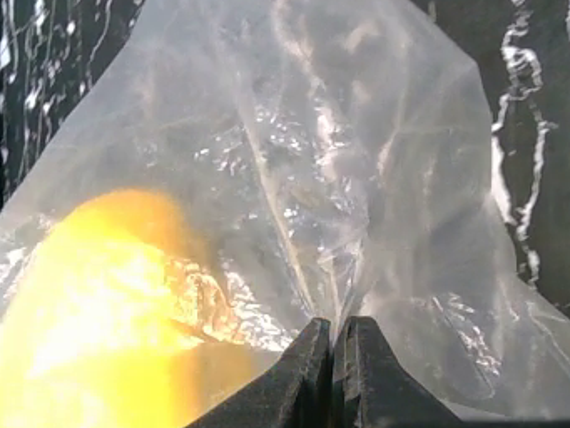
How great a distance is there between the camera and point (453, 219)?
197 millimetres

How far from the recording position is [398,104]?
208mm

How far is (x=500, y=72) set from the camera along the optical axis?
0.199 meters

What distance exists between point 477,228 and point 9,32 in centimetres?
34.5

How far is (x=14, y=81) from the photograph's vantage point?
0.427m

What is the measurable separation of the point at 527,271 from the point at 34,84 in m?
0.323

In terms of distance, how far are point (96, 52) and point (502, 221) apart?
0.811 feet

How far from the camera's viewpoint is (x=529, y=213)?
19.1 cm

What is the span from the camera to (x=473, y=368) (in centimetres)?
18.2

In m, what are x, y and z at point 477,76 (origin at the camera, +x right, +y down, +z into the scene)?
(0.061, -0.044, 0.204)

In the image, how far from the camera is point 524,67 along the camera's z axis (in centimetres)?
19.4

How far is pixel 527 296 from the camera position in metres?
0.188

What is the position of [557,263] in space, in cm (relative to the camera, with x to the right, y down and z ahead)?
(8.0, 1.4, 18.4)

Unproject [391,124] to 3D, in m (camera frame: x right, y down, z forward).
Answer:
(0.034, -0.028, 0.205)

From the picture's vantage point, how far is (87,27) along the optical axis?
36.9cm
